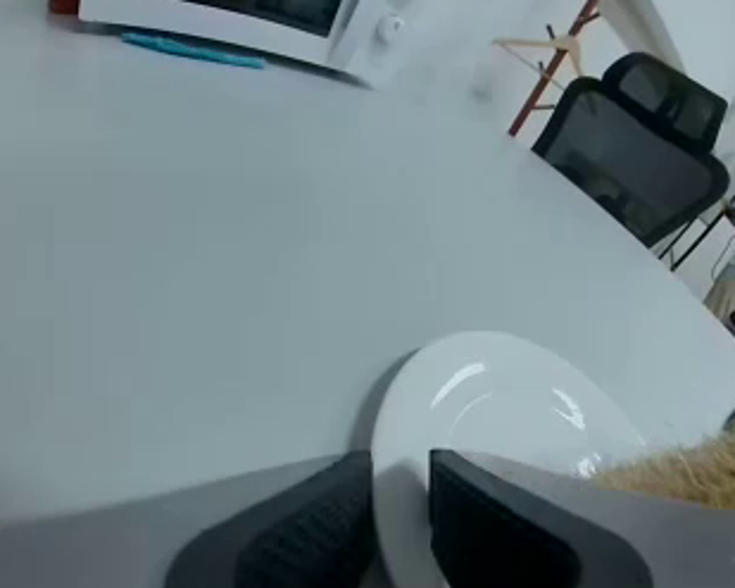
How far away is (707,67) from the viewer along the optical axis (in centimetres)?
138.3

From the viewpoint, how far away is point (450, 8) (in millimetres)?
860

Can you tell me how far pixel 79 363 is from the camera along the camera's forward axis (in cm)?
9.5

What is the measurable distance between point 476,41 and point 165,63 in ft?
3.460

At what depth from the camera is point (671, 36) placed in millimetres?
1094

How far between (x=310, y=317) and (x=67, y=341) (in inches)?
3.40

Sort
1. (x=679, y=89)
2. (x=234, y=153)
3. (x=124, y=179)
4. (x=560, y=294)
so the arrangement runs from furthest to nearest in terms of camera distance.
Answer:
(x=679, y=89) → (x=560, y=294) → (x=234, y=153) → (x=124, y=179)

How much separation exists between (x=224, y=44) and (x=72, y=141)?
12.71 inches

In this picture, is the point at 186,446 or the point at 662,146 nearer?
the point at 186,446

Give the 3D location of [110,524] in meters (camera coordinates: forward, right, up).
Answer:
(0.071, -0.064, -0.057)

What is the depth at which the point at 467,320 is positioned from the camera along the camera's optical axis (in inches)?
7.11

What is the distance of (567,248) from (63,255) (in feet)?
1.251

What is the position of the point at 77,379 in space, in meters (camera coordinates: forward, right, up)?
(0.092, -0.087, -0.026)

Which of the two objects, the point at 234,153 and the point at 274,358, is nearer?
the point at 274,358

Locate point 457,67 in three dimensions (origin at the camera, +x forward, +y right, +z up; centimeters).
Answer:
(102.9, 28.7, 74.3)

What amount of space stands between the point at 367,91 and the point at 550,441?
1.679 feet

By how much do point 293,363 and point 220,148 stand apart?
0.162m

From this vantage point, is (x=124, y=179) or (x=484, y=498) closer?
(x=484, y=498)

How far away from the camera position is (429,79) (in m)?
1.024

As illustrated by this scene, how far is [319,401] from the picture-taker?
4.68 inches

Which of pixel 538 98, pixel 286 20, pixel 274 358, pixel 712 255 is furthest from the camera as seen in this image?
pixel 712 255

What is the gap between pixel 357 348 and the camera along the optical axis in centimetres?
14.1

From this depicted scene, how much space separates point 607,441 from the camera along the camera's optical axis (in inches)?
5.66
